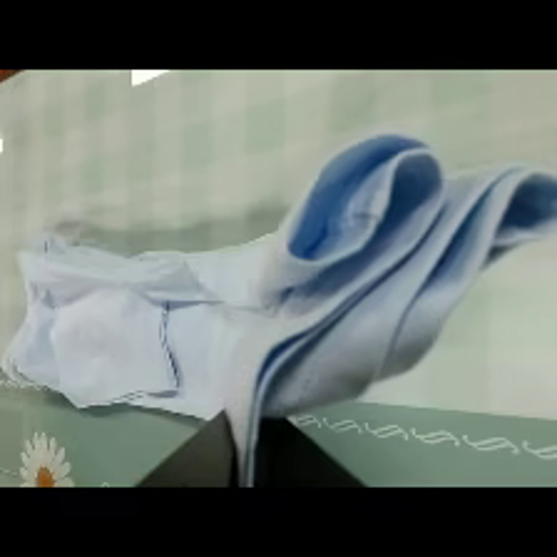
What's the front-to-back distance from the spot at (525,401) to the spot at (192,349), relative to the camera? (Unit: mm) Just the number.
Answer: 149
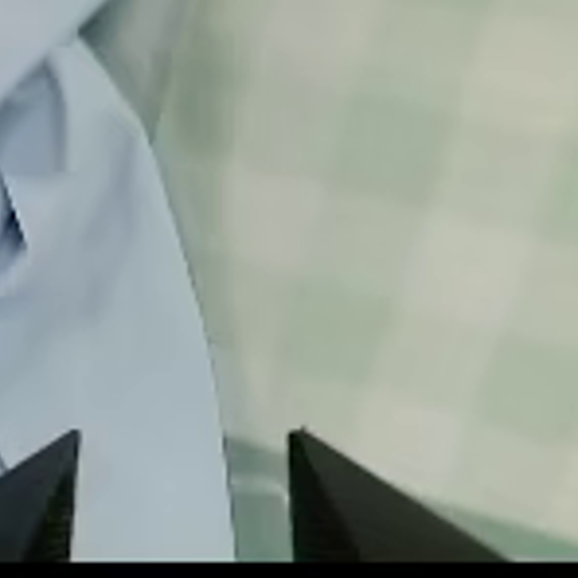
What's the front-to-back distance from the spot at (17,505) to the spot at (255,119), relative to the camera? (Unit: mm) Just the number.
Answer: 198
